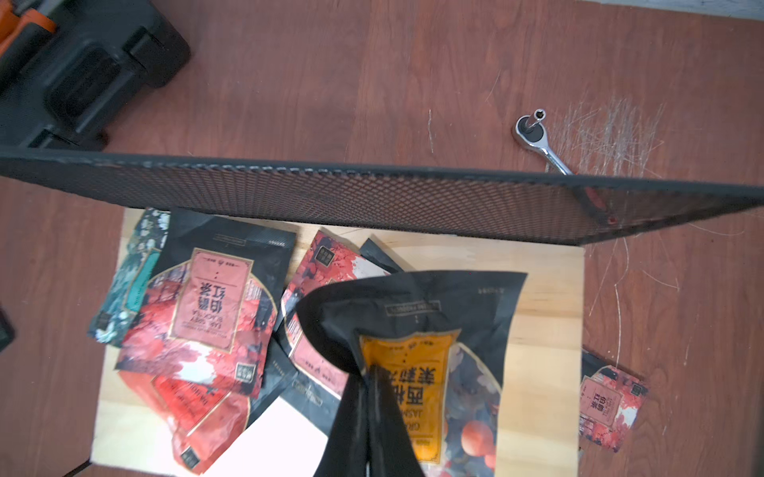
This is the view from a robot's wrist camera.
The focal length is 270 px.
Q: I'd like to know the width of the orange label @ [205, 320]. Report lengths in m.
A: 0.035
Q: For this image, determine the depth of the orange label @ [205, 320]. Report lengths in m.
A: 0.153
